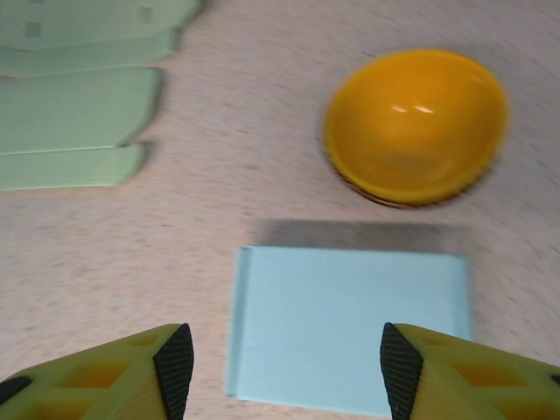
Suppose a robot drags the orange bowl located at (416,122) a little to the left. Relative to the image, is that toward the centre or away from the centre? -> Toward the centre.
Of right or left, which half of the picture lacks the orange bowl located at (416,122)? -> Left.
